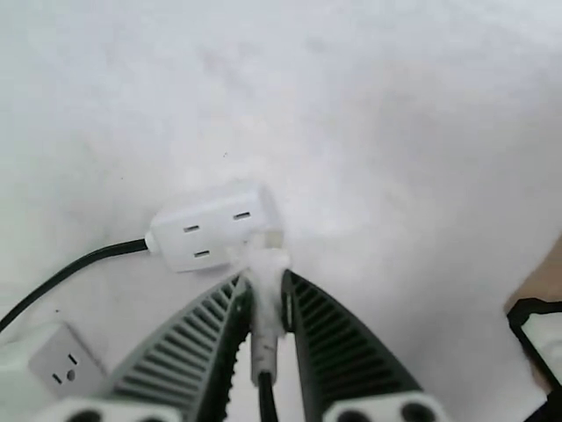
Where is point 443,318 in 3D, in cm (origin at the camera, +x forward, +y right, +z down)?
(19.6, 8.3, 5.5)

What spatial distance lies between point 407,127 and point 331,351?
9.4cm

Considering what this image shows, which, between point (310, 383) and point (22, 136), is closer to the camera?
point (310, 383)

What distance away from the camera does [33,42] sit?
14.0cm

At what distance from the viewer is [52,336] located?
198mm

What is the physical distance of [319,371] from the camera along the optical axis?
91mm

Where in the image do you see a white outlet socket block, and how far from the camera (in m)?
(215, 230), 0.167 m

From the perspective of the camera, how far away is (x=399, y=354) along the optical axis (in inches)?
8.14

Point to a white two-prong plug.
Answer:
[262,264]

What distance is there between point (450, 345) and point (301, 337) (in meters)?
0.134

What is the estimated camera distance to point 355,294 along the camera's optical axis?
189mm

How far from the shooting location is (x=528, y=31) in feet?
0.453

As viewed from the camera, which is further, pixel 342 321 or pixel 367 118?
pixel 367 118

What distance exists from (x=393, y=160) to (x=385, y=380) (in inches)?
3.74

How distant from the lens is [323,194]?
0.166 metres

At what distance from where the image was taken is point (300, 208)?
0.169 meters

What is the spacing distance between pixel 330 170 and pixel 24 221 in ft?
0.434

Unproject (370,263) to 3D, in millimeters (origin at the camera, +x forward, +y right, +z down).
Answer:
(181, 45, 26)
